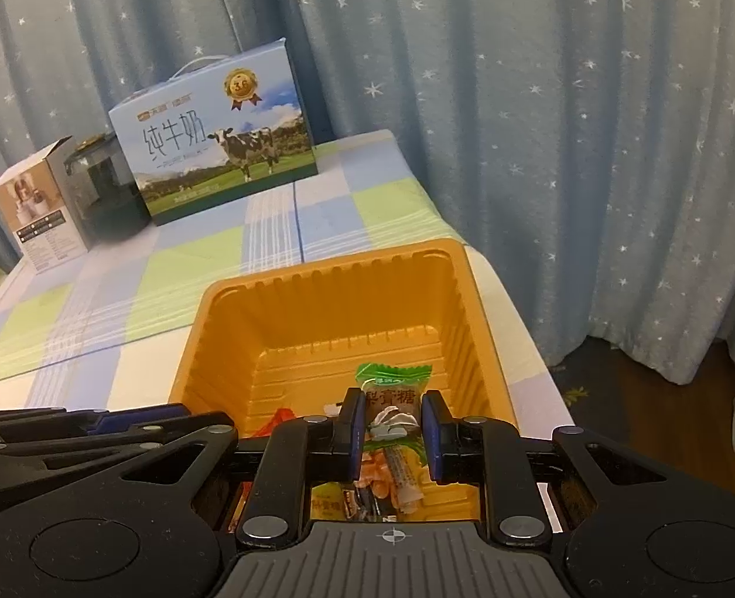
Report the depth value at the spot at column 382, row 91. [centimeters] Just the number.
74.7

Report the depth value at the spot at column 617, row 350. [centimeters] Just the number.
116.5

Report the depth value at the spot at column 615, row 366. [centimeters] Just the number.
112.9

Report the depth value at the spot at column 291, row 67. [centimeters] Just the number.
54.6

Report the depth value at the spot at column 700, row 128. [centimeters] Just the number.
64.8

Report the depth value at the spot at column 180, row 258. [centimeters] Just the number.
54.7

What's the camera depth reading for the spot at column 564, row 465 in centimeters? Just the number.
7.6

